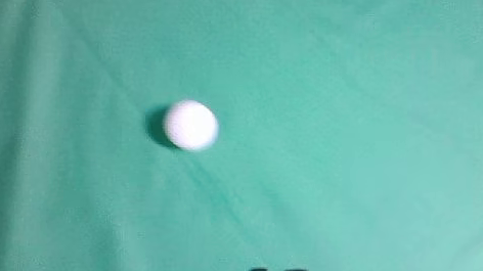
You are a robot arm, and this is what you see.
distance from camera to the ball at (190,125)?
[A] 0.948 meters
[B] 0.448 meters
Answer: [B] 0.448 meters
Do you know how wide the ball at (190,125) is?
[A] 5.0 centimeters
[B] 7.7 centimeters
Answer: [A] 5.0 centimeters
